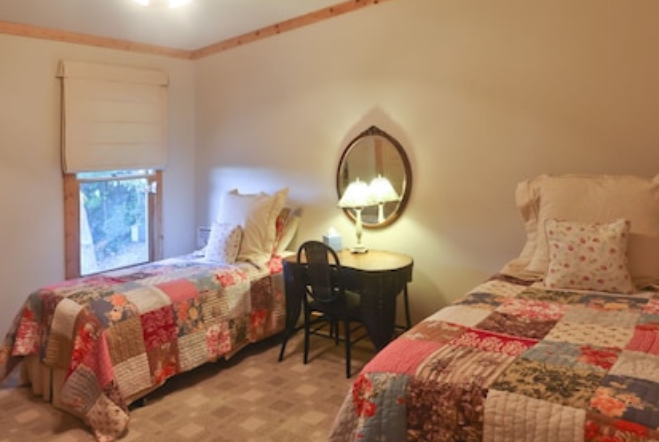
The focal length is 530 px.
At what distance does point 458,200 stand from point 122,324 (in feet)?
7.26

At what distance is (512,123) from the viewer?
3.27 m

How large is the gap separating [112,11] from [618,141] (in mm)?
3302

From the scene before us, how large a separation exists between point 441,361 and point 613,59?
2106 millimetres

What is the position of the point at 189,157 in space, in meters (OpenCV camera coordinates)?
(-1.37, -0.62, 5.00)

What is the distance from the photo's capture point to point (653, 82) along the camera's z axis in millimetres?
2858

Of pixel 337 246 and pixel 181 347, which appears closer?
pixel 181 347

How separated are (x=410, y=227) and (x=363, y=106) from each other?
3.14 ft

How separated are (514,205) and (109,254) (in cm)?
324

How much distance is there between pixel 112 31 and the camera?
13.2ft

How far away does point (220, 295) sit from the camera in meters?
3.49

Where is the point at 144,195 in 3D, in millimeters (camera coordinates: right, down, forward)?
(-1703, -234, 4684)

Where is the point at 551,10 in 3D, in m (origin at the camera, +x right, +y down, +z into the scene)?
(1.24, -1.20, 3.11)

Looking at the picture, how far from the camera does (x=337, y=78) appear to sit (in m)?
4.02

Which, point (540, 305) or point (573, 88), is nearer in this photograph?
point (540, 305)

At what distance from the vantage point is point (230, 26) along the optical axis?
4248 millimetres

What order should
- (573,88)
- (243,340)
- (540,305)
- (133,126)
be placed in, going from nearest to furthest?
(540,305) → (573,88) → (243,340) → (133,126)

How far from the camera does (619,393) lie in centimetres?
152

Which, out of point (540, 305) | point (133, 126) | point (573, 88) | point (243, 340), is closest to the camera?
point (540, 305)

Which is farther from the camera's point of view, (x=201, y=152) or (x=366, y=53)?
(x=201, y=152)

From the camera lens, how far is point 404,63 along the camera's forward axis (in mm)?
3674

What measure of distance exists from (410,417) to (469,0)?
2.68 m

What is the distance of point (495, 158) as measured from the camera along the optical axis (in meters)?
3.35
